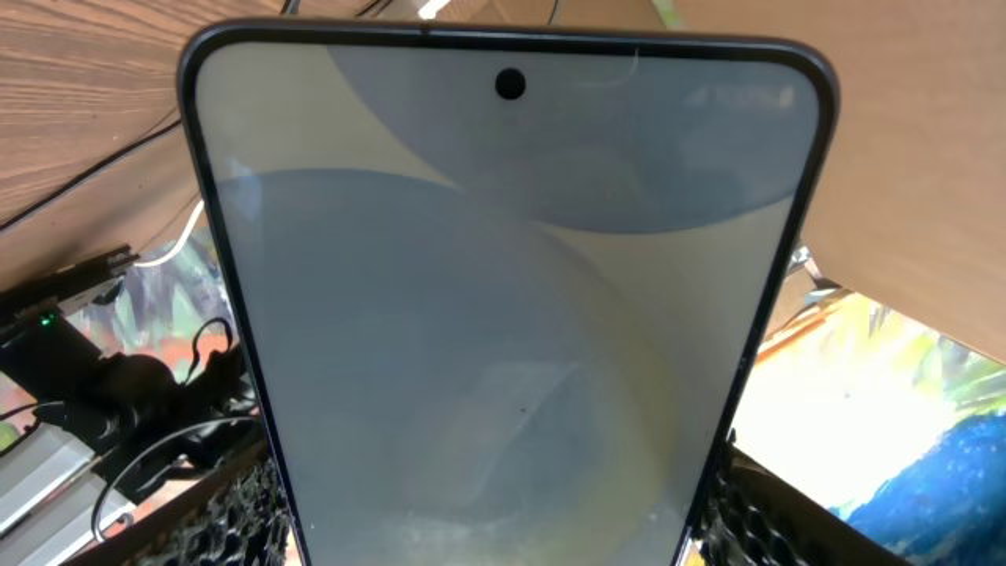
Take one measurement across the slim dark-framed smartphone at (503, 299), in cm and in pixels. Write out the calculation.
Real size ≈ 7.5 cm
Opposite edges: (227, 290), (771, 308)
Size in the image = √((771 − 227)² + (308 − 290)²) = 544 px
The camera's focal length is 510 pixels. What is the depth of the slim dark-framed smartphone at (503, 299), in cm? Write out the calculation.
Depth = focal length × real size ÷ size in the image = 510 × 7.5 ÷ 544 = 7.0 cm
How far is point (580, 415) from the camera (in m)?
0.080
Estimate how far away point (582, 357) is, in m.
0.075
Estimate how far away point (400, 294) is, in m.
0.070
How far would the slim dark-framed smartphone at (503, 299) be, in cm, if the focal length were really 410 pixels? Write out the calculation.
Depth = focal length × real size ÷ size in the image = 410 × 7.5 ÷ 544 = 5.7 cm
